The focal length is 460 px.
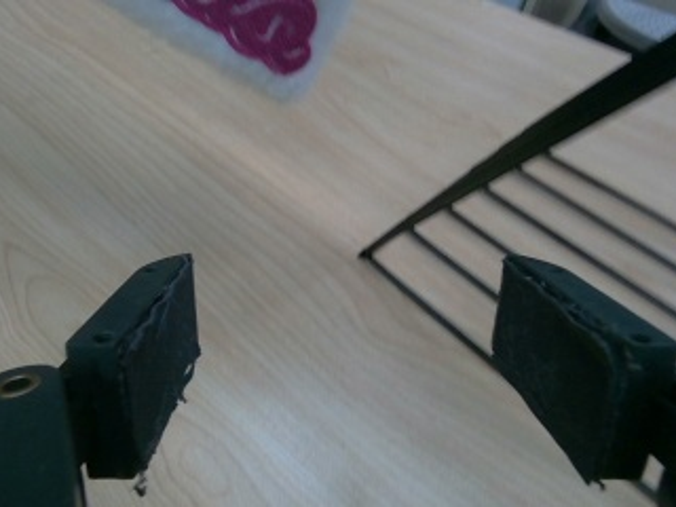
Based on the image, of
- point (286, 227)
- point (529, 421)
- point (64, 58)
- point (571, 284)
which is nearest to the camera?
point (571, 284)

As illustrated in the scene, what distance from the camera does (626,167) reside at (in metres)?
0.32

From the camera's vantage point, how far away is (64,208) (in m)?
0.25

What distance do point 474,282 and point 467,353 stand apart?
0.135 ft

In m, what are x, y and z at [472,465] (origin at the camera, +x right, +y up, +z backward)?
(0.054, -0.087, -0.190)

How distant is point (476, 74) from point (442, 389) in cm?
27.1

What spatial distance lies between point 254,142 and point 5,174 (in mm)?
151

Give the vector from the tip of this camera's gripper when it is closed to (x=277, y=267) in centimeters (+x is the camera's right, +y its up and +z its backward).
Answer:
(-3.3, -0.1, -12.8)

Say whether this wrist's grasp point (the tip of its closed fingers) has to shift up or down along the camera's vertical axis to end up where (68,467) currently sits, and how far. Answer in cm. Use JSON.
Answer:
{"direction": "down", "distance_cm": 1.7}

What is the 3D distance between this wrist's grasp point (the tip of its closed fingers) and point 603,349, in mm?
57

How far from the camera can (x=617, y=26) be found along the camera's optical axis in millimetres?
1585

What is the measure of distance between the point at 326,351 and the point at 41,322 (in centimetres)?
13.5

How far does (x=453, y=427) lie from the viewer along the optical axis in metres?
0.20

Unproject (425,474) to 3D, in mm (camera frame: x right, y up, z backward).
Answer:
(35, -89, -186)

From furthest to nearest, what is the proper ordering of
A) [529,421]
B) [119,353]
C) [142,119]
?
[142,119]
[529,421]
[119,353]

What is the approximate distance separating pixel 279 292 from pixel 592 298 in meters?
0.17

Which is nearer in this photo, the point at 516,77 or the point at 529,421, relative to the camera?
the point at 529,421

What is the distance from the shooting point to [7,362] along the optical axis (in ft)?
0.63

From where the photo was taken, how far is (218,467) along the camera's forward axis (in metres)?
0.18

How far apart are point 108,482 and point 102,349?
0.14m

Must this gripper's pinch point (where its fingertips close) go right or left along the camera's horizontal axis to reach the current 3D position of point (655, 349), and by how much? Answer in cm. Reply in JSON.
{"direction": "right", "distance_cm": 4.4}

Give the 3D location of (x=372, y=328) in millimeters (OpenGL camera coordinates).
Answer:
(16, -36, -224)

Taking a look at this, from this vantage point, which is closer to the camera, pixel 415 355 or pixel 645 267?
pixel 415 355

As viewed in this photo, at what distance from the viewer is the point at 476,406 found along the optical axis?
20.6cm

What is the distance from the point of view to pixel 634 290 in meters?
0.26

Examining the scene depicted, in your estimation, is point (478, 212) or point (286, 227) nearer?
point (286, 227)

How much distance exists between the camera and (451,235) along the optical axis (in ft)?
0.87
